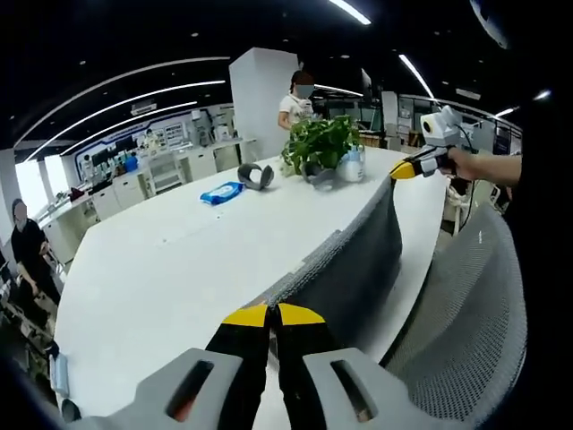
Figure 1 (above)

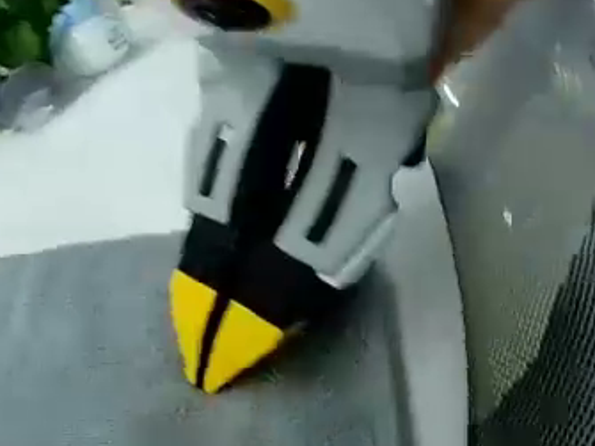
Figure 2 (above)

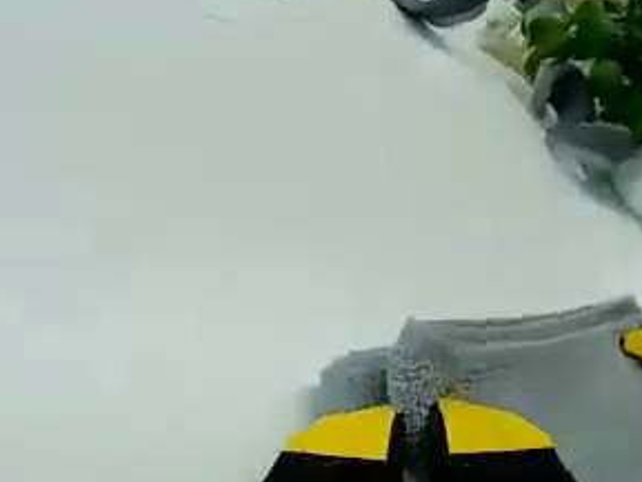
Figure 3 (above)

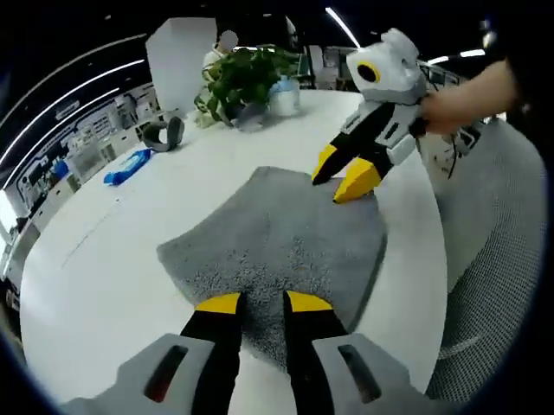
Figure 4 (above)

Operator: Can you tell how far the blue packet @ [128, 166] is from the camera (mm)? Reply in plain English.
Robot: Somewhere near 430 millimeters.
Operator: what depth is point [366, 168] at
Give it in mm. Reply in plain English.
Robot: Maybe 137 millimeters.
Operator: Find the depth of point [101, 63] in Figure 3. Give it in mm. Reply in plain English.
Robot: It's 185 millimeters away.
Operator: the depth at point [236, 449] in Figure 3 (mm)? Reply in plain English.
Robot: It's about 125 millimeters away.
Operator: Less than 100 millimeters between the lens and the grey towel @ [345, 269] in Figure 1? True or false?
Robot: false
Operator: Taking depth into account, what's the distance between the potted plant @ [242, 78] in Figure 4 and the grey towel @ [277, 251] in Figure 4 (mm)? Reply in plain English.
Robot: My estimate is 568 millimeters.
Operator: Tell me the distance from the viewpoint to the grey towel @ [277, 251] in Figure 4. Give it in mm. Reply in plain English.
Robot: 140 millimeters.
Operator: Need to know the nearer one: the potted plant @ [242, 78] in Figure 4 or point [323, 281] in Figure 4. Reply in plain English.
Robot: Point [323, 281] in Figure 4 is the nearer one.
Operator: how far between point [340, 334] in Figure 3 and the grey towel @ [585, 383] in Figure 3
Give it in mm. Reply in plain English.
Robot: The distance is about 115 millimeters.
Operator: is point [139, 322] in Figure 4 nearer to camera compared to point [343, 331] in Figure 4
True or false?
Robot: false
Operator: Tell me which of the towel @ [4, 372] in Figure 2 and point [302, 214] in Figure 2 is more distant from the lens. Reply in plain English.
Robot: The more distant is the towel @ [4, 372] in Figure 2.
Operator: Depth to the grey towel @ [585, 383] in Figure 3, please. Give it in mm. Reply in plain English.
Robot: That's 183 millimeters.
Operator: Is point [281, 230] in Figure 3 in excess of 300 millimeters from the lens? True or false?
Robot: false
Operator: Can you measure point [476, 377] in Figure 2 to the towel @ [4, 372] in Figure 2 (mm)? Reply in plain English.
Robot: It comes to 237 millimeters.
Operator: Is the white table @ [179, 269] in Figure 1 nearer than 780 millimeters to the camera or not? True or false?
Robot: true
